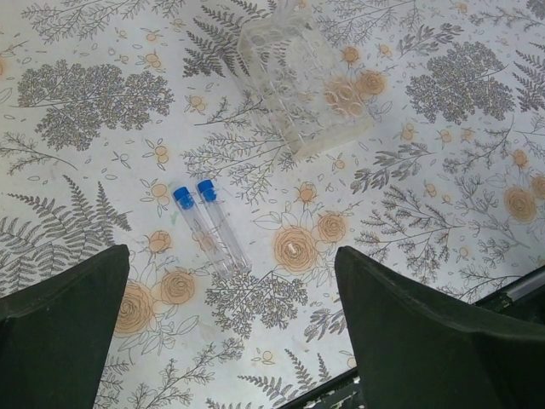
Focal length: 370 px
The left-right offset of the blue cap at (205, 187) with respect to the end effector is 26mm left.
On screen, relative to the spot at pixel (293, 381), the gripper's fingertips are higher.
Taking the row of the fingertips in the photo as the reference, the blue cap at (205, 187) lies above it.
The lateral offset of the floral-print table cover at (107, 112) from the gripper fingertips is 114mm left.
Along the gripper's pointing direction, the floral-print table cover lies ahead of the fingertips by 190mm.
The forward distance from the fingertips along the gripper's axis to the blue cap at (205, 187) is 132mm.
